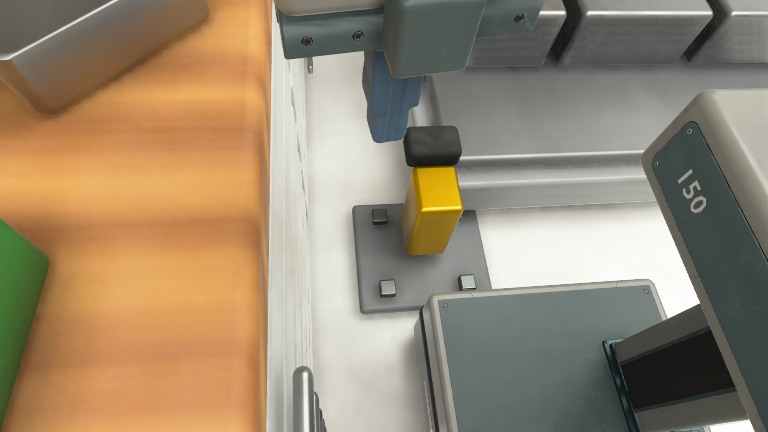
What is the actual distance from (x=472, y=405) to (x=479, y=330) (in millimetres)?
139

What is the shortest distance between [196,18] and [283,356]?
0.290 meters

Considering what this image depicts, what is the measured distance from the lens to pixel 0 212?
0.898 feet

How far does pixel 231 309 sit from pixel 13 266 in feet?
0.336

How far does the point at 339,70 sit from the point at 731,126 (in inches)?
53.63

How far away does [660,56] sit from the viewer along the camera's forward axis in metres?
1.339

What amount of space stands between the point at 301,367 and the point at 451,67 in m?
0.278

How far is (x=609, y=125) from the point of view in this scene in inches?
49.39

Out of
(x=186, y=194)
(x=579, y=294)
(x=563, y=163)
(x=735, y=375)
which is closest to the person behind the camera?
(x=186, y=194)

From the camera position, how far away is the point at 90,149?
299mm

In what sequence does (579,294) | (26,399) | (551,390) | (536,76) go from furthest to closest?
(536,76), (579,294), (551,390), (26,399)

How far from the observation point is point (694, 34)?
4.196 ft

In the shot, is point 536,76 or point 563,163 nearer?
point 563,163

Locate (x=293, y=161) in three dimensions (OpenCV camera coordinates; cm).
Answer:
(-13.9, -8.4, 73.7)

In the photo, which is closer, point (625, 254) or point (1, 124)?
point (1, 124)

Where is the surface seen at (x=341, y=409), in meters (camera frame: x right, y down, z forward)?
(-0.095, 0.435, 1.076)

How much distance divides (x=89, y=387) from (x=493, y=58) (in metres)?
1.244

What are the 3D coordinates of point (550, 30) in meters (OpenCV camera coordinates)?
(0.423, -0.471, 1.217)

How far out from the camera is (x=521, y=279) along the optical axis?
4.148 feet

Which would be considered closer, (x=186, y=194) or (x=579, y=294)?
(x=186, y=194)

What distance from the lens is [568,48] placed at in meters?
1.283

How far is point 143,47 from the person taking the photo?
32.8 centimetres

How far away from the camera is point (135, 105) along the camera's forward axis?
12.50 inches
